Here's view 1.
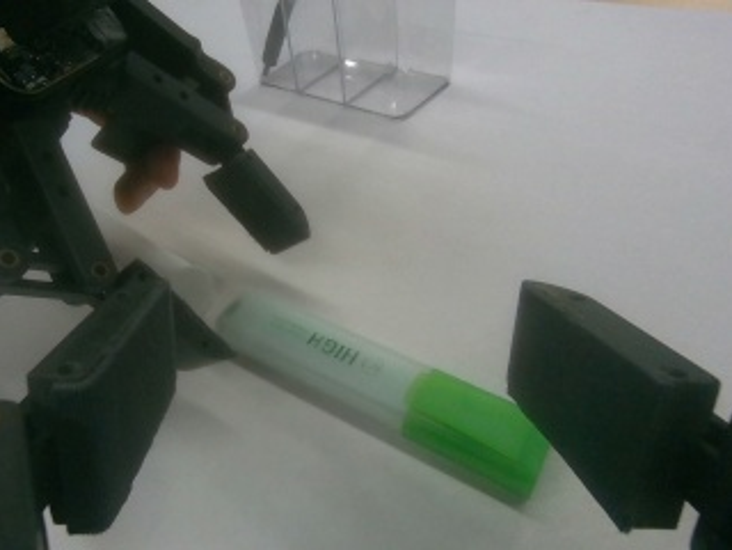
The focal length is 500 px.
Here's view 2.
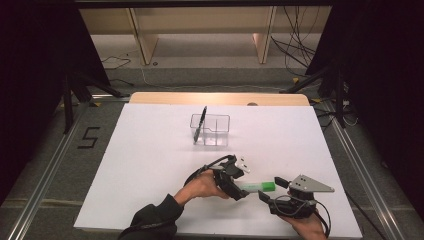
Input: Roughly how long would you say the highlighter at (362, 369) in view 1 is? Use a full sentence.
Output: From one end to the other, the highlighter at (362, 369) in view 1 is roughly 11.8 centimeters.
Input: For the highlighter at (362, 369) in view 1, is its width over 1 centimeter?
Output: Yep.
